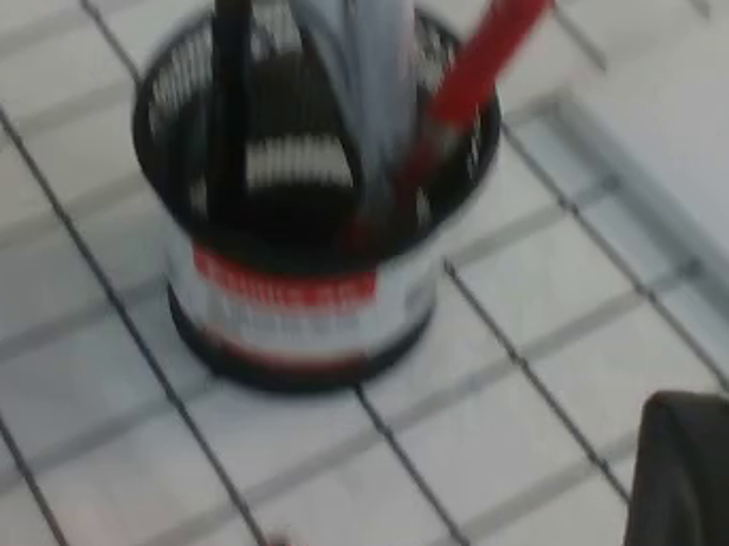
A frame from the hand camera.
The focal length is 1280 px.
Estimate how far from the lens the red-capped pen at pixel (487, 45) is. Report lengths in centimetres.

30.5

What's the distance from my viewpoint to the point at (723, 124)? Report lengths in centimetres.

43.3

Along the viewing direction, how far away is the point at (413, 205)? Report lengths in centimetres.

33.3

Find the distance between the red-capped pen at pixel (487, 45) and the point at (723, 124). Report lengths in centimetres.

15.5

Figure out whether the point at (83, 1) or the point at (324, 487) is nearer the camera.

point at (324, 487)

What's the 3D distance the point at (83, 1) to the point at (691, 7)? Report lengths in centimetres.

22.2

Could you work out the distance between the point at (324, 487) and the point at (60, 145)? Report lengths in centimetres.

15.1

